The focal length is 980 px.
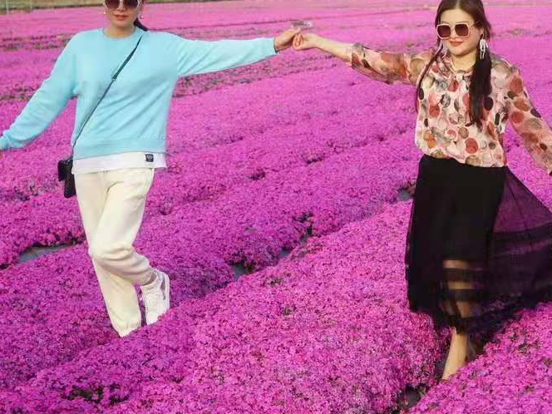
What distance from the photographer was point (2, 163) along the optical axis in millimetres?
16609

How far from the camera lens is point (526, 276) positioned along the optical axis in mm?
6754

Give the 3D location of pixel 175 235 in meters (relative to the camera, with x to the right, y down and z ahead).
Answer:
(-1.10, 0.32, 11.18)

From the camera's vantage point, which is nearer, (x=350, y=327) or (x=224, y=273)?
(x=350, y=327)

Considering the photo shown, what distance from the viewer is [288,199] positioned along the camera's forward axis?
506 inches

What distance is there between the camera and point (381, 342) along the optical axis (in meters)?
7.30

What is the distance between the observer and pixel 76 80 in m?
7.30

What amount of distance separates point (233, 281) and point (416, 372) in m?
3.18

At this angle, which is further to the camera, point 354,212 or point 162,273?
point 354,212

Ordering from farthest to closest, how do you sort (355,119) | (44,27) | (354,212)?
(44,27)
(355,119)
(354,212)

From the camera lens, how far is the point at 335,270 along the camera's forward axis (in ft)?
30.0

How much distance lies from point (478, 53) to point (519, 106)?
518 mm

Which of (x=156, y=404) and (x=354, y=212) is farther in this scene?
(x=354, y=212)

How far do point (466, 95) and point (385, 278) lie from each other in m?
2.82

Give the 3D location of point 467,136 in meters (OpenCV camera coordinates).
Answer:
(1.27, -0.47, 6.39)

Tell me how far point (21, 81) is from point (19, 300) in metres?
21.3

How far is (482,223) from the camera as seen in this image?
6501 mm

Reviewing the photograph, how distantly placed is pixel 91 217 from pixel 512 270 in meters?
3.17

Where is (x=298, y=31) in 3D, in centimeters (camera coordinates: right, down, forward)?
(18, -132, 743)

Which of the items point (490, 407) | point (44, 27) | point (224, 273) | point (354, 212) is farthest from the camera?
point (44, 27)

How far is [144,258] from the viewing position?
773 cm

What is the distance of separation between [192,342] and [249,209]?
16.1ft

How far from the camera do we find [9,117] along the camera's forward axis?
22595mm
